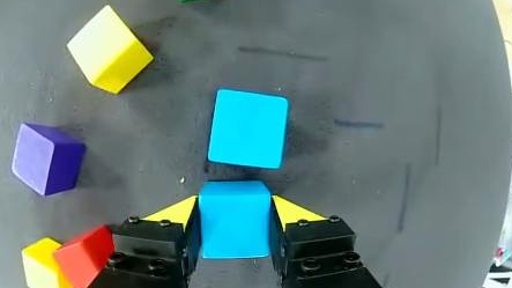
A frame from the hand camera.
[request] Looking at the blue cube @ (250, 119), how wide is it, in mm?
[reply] Roughly 29 mm.
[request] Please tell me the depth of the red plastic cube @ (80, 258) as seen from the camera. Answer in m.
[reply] Roughly 0.085 m.
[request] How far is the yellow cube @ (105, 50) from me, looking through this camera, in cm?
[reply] Roughly 9.8 cm.
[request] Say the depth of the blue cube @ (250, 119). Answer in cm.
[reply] Roughly 9.8 cm.
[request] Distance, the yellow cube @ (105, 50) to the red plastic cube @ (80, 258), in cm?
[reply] Roughly 10.4 cm.
